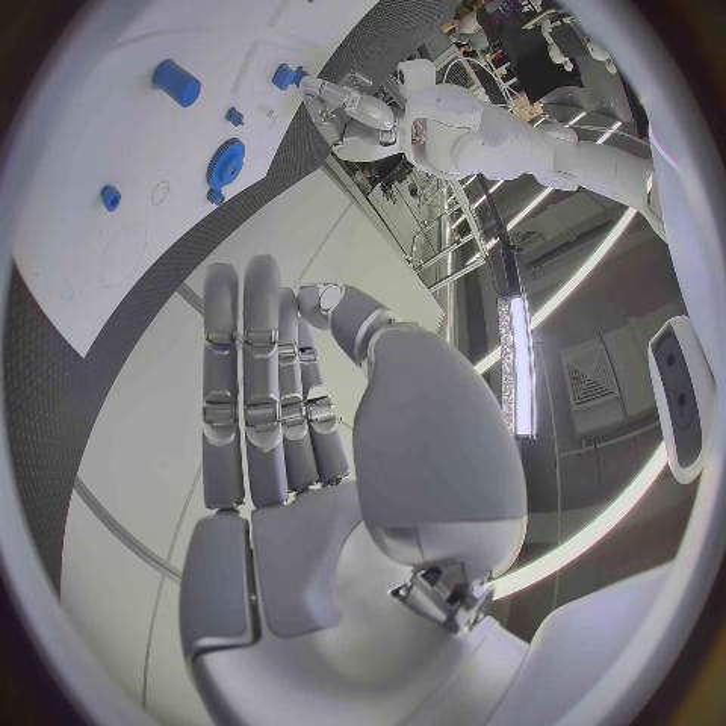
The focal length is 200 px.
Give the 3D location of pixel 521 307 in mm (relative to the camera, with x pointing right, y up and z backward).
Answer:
(568, 149, -559)

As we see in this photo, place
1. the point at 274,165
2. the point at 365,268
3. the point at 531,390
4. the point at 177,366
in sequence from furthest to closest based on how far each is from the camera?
1. the point at 365,268
2. the point at 177,366
3. the point at 531,390
4. the point at 274,165

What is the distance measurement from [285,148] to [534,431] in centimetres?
86.5

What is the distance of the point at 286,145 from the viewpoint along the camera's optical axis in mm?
296

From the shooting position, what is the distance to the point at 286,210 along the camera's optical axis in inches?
45.57

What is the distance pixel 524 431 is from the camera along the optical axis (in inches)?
19.68

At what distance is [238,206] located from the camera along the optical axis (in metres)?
0.318

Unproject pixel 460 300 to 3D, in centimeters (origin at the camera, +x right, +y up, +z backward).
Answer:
(180.5, 85.6, -321.8)

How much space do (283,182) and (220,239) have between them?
218mm

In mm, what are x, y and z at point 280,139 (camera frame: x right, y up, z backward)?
(-131, 306, -257)

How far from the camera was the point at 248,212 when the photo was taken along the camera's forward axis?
0.388m

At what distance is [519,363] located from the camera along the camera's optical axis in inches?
21.55

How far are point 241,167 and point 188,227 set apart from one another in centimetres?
9.9

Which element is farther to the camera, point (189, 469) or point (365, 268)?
point (365, 268)

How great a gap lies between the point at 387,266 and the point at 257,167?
132.7 centimetres

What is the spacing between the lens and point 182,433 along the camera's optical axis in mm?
849

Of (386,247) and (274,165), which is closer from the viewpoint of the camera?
(274,165)

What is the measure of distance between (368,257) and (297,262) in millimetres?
513

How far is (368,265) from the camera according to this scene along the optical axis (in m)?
1.435

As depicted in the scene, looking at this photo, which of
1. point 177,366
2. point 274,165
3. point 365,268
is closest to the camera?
point 274,165

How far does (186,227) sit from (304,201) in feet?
4.120

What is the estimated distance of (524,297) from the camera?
0.546 metres
